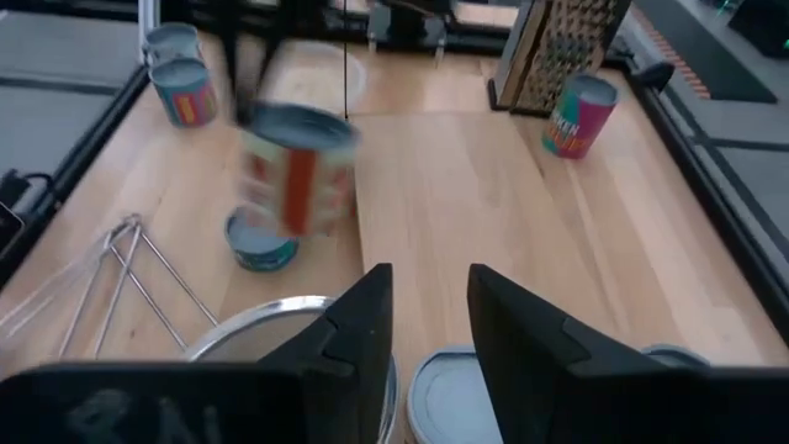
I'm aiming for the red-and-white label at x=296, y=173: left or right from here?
Left.
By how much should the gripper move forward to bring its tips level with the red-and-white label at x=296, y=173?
Roughly 11.1 cm.
